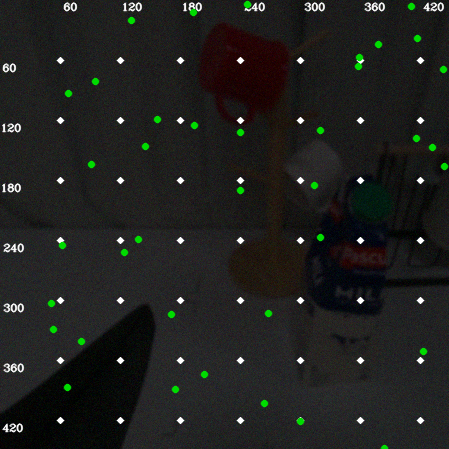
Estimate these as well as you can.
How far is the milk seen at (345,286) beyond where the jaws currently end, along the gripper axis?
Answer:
around 6.0in
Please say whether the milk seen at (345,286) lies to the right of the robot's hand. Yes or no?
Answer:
yes
